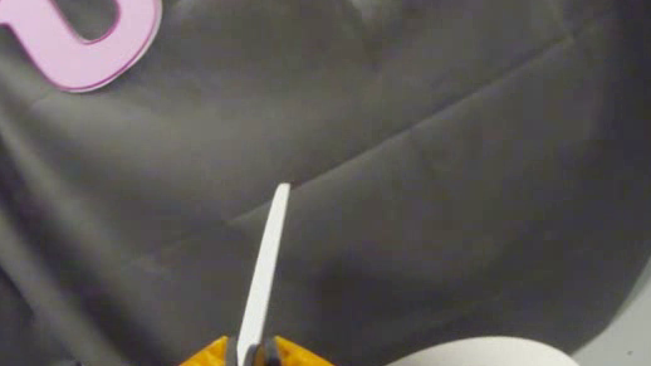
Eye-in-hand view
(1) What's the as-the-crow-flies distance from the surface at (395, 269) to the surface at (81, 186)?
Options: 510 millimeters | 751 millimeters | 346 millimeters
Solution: 510 millimeters
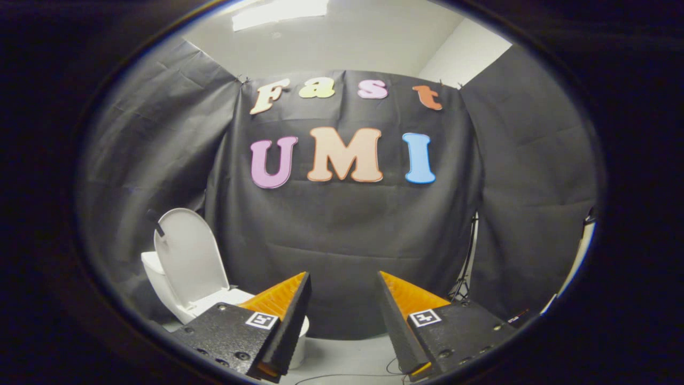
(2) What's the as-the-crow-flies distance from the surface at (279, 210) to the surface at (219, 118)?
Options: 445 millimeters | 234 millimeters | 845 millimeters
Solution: 845 millimeters
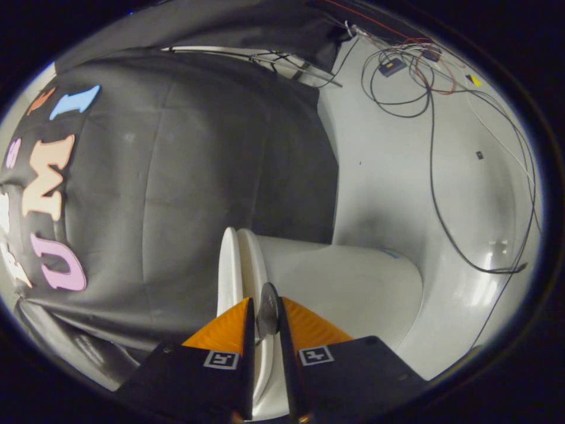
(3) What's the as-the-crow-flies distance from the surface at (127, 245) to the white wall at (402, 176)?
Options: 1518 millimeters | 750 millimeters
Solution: 750 millimeters
